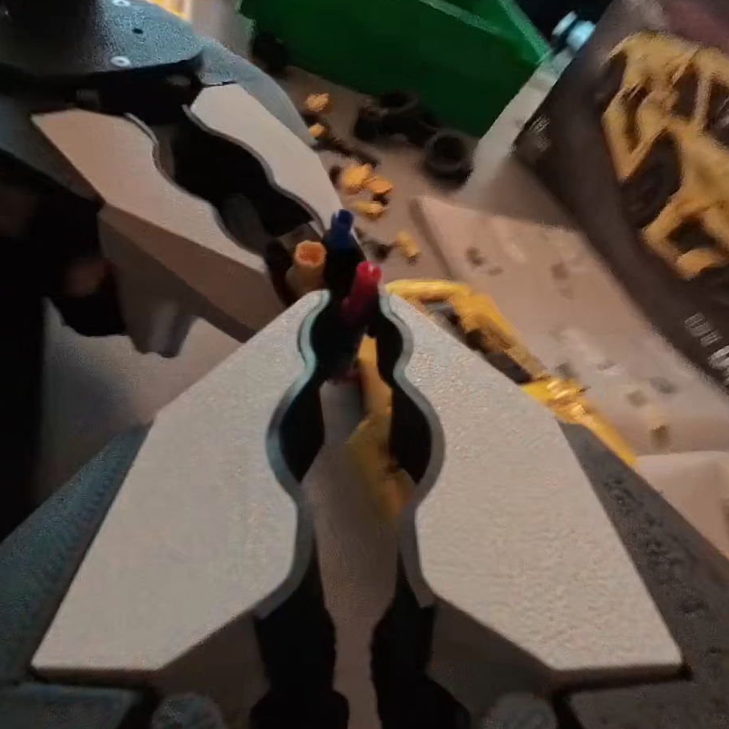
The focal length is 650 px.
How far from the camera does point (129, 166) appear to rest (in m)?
0.17

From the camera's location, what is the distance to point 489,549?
76 millimetres

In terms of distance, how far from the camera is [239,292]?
156 mm

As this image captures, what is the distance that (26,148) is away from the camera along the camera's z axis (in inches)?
6.51

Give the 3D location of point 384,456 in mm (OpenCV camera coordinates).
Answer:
(9, 43, 302)

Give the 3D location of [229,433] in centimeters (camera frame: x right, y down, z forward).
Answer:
(-2.0, 1.0, 9.4)

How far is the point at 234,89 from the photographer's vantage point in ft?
0.69

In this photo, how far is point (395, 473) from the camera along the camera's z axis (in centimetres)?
30.0

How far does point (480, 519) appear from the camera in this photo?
0.262 feet

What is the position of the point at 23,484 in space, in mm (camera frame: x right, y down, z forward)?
(-119, 41, 224)

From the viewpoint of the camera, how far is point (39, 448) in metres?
0.25

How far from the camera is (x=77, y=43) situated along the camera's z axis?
197mm
